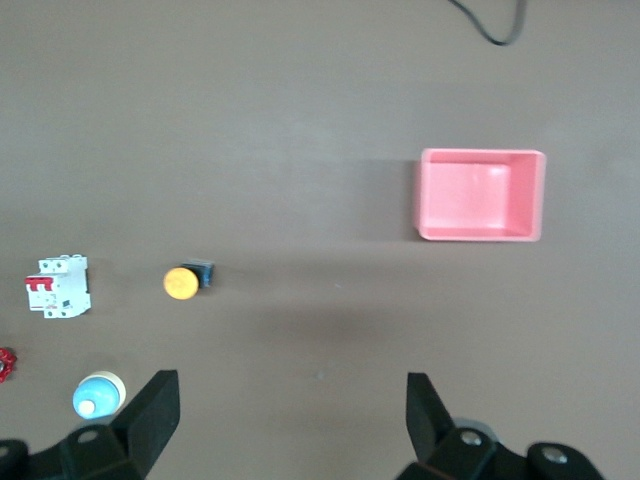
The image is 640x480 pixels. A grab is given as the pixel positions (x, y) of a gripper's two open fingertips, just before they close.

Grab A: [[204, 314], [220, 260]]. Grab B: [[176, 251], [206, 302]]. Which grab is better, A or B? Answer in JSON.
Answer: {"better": "B", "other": "slips"}

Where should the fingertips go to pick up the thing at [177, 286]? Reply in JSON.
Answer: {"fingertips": [[175, 259], [201, 298]]}

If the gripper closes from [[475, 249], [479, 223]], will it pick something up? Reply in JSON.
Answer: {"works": true}

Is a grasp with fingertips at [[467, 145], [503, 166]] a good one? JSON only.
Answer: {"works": false, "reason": "slips"}

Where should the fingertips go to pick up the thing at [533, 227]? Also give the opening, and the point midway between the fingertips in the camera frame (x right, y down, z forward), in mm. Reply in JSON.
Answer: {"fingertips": [[471, 167], [472, 145]], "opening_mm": 28, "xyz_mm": [194, -110, 499]}

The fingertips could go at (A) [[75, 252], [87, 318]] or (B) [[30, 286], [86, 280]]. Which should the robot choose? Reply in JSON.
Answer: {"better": "B", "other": "slips"}

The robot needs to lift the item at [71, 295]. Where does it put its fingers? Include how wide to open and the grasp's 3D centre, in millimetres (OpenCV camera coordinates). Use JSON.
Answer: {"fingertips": [[54, 253], [62, 319]], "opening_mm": 89, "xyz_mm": [-351, 60, 510]}

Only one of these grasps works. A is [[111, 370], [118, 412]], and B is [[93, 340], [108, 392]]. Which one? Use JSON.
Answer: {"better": "A", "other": "finger_hits_object"}

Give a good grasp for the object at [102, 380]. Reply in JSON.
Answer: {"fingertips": [[82, 371], [123, 412]]}

